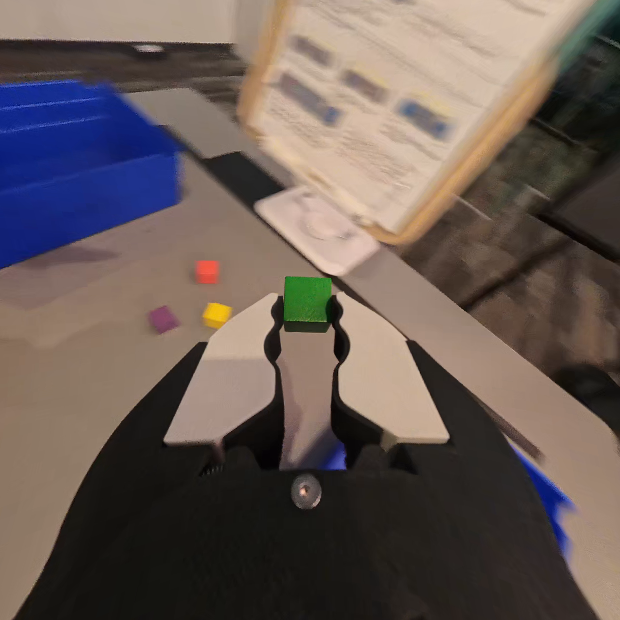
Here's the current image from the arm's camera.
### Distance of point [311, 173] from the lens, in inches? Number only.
15.0

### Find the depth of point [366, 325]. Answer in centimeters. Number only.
10.4

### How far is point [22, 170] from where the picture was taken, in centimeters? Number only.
41.5

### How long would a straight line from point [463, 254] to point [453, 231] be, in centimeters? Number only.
25.9

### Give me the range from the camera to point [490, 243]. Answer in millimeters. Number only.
2105

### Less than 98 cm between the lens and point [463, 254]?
no

